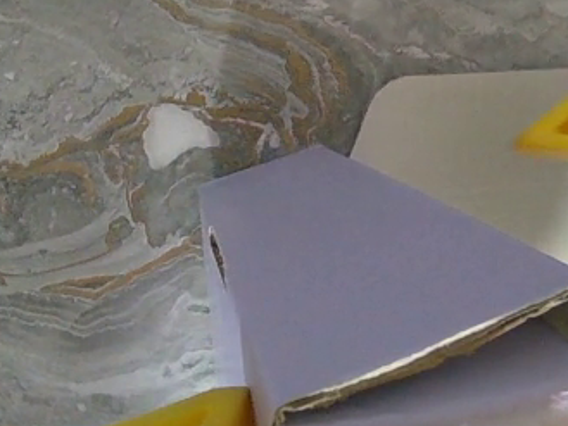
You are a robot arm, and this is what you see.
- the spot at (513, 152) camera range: 21 cm.
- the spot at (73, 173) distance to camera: 21 cm.
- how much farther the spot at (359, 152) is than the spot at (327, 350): 13 cm.
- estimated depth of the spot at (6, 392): 22 cm.
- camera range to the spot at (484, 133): 21 cm.
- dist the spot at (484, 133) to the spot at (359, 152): 4 cm.
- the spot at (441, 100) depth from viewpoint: 21 cm.
